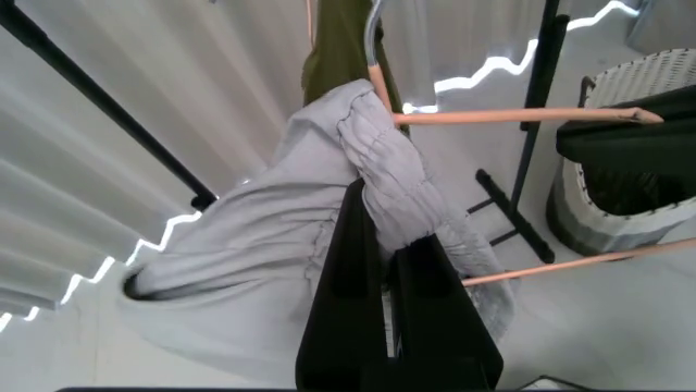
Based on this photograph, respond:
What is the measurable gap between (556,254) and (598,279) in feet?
0.44

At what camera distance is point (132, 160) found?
1.30 m

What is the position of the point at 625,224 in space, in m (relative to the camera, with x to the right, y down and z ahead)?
(0.609, 0.059, 0.755)

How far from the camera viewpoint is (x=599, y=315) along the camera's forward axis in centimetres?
102.7

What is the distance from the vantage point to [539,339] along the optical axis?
103.8 centimetres

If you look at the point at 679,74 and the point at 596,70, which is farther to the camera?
the point at 596,70

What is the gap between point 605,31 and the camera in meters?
1.59

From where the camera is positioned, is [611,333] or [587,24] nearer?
[611,333]

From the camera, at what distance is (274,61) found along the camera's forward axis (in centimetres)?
120.1

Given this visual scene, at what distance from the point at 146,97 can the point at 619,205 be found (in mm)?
1630

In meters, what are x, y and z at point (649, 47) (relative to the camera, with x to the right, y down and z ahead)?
(1.276, -0.632, 1.458)

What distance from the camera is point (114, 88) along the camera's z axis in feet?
3.52

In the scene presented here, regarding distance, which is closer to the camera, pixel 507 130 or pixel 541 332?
pixel 541 332

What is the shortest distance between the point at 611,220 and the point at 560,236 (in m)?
0.38

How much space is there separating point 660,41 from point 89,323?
267.9 centimetres

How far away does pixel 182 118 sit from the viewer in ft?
4.12

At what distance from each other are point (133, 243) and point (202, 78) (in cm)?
88.1

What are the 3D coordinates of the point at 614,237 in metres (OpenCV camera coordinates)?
(0.656, 0.098, 0.847)

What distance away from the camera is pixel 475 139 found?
1.46 meters

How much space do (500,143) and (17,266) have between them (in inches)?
79.60

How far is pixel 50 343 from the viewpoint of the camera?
58.92 inches
